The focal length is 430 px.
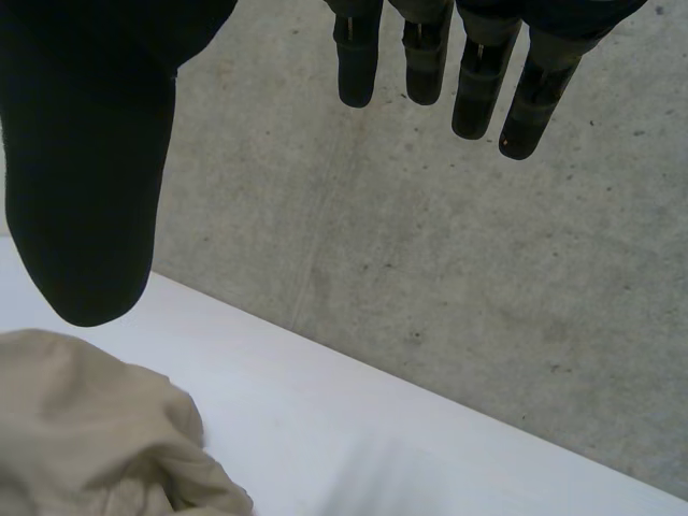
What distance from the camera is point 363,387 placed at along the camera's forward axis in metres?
0.610

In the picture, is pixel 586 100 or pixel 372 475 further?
pixel 586 100

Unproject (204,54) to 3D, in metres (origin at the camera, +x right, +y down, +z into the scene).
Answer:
(-0.246, -0.363, 0.763)

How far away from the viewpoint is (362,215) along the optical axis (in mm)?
687

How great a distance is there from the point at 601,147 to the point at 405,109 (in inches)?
10.93

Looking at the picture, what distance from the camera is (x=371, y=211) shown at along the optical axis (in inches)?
26.86

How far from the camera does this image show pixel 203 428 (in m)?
0.424

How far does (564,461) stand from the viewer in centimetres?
57.3

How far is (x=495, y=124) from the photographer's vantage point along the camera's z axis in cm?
61.0

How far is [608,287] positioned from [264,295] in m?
0.536

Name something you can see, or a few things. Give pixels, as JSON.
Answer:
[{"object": "shorts", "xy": [97, 441]}]

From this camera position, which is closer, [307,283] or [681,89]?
[681,89]

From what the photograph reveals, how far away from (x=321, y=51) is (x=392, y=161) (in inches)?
8.66

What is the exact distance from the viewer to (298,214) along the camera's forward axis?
726 millimetres

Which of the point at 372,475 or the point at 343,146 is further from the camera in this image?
the point at 343,146

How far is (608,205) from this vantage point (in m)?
0.571

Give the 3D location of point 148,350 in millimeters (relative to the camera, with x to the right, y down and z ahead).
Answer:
(-246, 124, 541)

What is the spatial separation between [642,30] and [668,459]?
572mm
